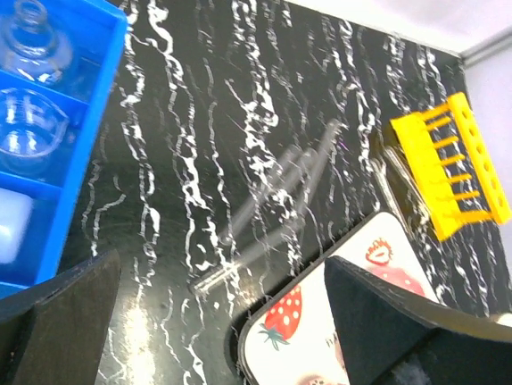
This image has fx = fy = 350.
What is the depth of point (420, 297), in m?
0.099
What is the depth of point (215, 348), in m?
0.394
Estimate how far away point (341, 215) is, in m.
0.524
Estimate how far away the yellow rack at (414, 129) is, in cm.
63.3
